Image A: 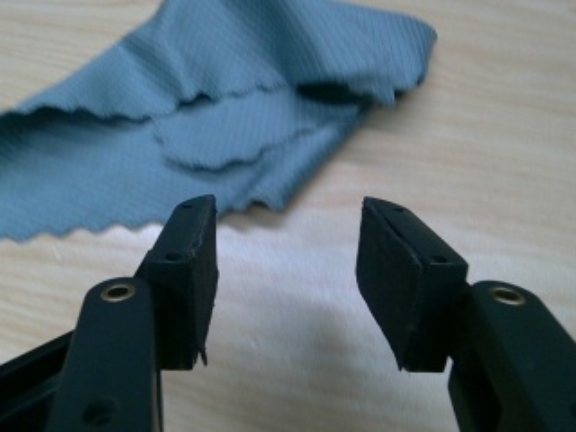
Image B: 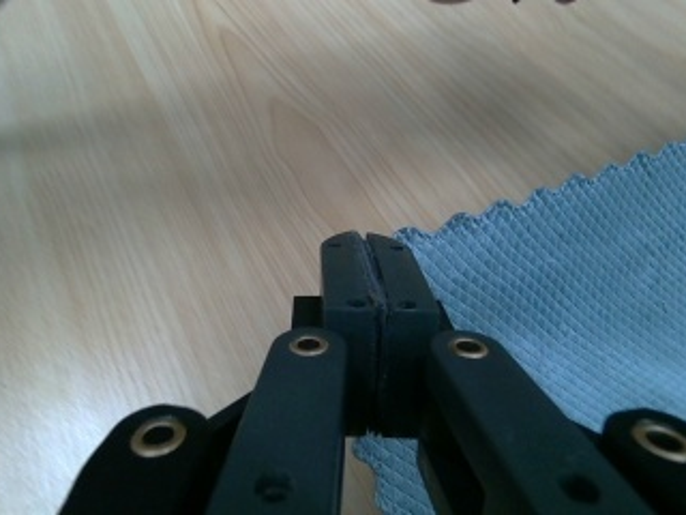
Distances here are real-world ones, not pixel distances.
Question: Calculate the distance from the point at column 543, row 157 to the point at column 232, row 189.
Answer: 0.134 meters

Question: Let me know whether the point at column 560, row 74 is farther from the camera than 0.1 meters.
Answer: Yes

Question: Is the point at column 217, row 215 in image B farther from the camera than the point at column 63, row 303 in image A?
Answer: Yes

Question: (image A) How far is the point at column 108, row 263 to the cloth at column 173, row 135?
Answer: 0.061 meters

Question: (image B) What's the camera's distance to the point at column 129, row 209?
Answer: 0.166 meters

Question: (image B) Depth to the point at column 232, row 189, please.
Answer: 0.176 meters

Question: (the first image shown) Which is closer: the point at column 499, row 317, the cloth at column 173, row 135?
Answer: The point at column 499, row 317

